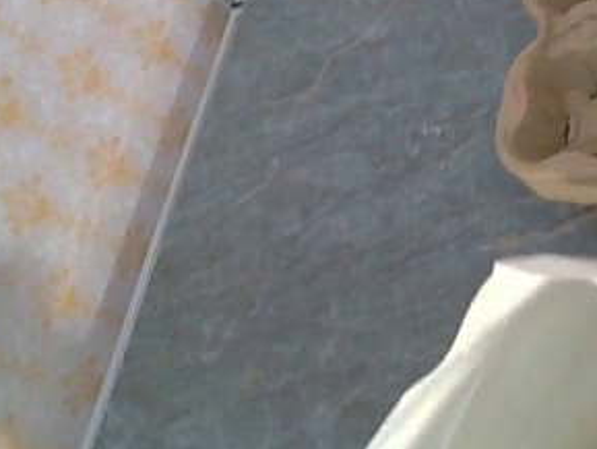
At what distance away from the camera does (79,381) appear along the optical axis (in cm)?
85.8

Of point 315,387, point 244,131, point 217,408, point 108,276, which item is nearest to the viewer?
point 315,387

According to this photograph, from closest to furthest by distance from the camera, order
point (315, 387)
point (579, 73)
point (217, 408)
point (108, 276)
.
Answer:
point (579, 73) < point (315, 387) < point (217, 408) < point (108, 276)

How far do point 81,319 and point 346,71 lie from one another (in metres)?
0.367

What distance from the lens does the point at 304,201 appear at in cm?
70.6

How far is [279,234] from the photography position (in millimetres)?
710

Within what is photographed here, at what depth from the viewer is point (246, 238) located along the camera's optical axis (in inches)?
29.03

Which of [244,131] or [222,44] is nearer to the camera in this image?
[244,131]

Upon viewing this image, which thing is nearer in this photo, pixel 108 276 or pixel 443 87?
pixel 443 87

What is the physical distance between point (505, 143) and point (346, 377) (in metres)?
0.220

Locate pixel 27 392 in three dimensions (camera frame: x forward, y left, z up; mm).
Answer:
(820, 249, -157)

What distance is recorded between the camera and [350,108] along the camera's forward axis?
0.714 metres

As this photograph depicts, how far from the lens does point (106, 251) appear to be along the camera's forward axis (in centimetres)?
87.6

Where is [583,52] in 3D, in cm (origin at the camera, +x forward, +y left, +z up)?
(48.3, -17.8, 10.8)

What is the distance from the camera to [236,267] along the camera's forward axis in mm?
733

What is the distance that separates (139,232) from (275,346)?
0.939 ft

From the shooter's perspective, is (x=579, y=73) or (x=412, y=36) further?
(x=412, y=36)

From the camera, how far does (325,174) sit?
703 mm

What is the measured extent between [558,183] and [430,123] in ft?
0.647

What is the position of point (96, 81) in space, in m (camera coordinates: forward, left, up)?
(0.864, 0.201, 0.146)

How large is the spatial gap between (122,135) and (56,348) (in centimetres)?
22.4

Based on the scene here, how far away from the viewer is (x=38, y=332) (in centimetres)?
82.5

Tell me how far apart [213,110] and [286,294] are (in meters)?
0.251
